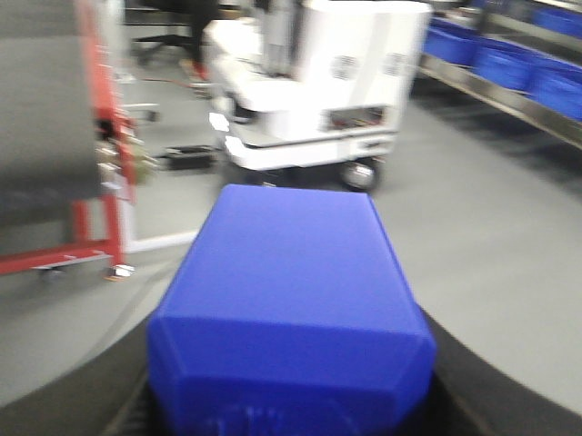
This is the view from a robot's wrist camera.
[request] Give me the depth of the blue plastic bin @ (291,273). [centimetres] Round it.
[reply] Approximately 9 cm.
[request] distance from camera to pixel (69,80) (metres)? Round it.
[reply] Roughly 0.88 m from the viewpoint.
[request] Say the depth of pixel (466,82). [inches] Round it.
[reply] Around 107 in.
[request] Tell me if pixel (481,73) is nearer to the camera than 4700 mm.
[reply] yes
